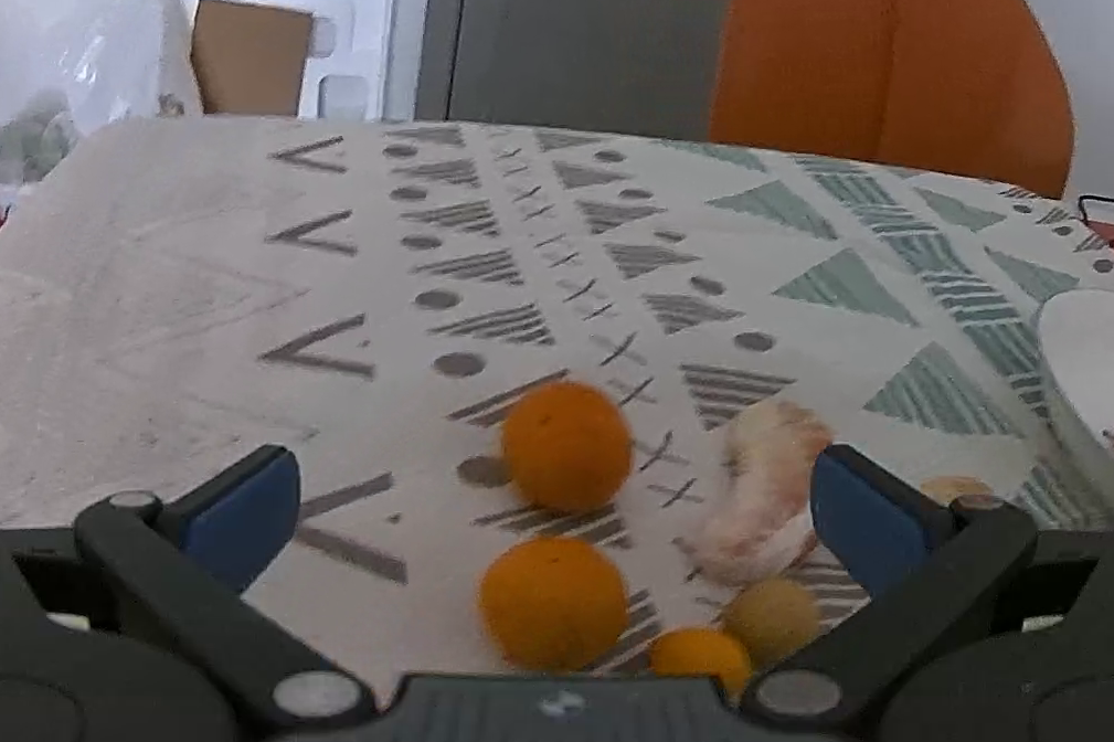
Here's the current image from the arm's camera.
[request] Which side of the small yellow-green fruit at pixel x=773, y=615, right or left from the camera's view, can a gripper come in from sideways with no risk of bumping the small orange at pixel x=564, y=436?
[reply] Right
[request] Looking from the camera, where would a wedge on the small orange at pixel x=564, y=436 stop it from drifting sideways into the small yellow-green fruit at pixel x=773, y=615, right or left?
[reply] Right
